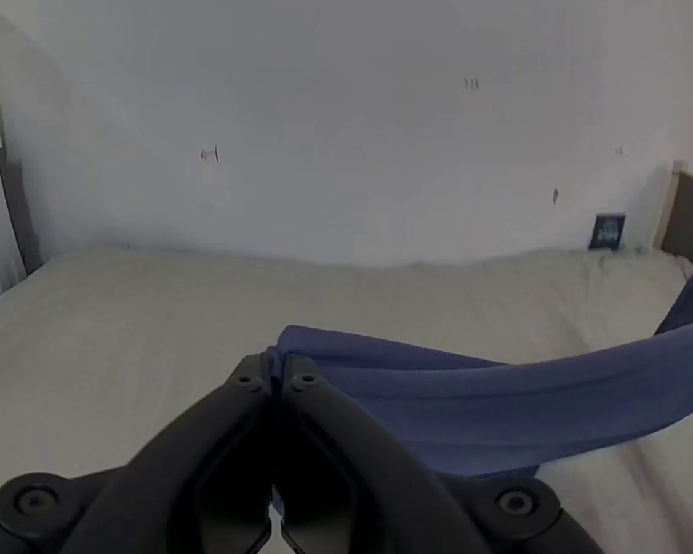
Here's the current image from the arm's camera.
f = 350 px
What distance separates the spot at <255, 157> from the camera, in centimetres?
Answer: 77.4
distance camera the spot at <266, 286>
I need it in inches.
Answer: 29.9
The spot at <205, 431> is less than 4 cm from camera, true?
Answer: No.
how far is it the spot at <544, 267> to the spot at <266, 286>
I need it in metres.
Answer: 0.753
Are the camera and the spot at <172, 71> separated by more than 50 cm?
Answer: Yes.
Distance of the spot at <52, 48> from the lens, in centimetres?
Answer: 53.2
